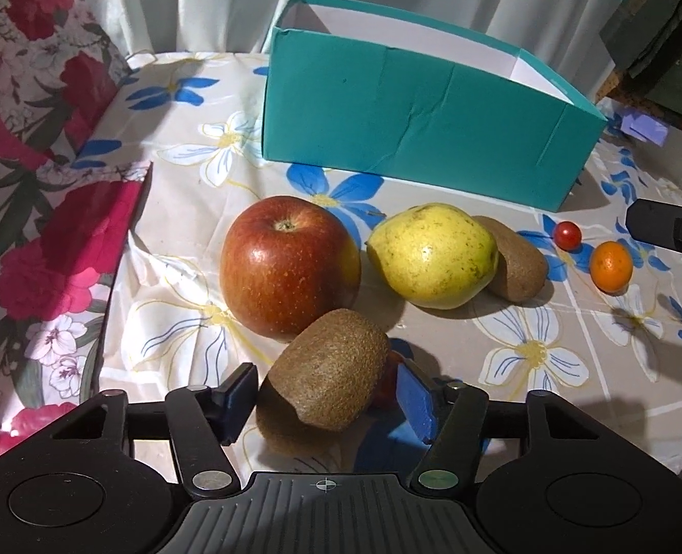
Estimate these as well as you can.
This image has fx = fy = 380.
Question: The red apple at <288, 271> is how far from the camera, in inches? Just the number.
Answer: 6.2

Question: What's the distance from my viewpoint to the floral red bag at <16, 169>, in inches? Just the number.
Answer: 8.0

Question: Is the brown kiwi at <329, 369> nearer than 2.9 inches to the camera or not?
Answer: Nope

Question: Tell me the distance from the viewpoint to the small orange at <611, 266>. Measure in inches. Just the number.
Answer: 10.0

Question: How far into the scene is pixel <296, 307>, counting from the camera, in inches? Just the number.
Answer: 6.3

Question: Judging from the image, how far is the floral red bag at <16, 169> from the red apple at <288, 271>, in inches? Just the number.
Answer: 9.4

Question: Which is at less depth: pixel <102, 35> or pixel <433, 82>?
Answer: pixel <433, 82>

